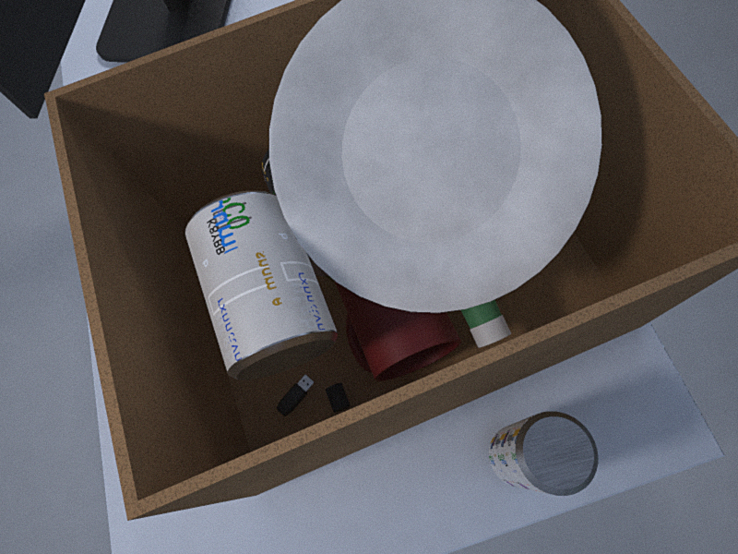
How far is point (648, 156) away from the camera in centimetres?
36.5

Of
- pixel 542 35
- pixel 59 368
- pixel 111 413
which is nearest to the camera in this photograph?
pixel 111 413

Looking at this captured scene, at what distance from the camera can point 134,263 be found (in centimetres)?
37.3

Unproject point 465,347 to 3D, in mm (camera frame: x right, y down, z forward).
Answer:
(95, 69, 483)

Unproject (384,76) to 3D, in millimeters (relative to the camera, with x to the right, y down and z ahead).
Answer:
(10, -134, 327)

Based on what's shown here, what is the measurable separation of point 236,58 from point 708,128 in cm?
33.4

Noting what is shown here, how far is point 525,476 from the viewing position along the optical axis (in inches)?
12.70

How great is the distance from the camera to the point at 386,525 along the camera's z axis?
0.43m

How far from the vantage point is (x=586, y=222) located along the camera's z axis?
48.6cm

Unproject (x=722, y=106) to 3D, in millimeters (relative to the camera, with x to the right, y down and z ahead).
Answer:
(1086, -522, 1508)

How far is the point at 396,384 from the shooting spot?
18.72 inches

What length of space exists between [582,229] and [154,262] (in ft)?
1.34

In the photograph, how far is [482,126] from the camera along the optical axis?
0.34m

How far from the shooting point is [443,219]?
1.143 feet

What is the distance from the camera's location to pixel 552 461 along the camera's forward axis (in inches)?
12.61

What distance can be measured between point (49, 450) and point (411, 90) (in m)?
1.44

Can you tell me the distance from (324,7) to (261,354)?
26.7cm

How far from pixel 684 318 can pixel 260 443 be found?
124.5cm

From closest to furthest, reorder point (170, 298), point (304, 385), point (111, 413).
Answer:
point (111, 413) → point (170, 298) → point (304, 385)

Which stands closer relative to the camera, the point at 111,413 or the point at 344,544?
the point at 111,413

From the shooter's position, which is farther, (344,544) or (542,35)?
(344,544)

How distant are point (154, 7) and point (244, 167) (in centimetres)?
35.7
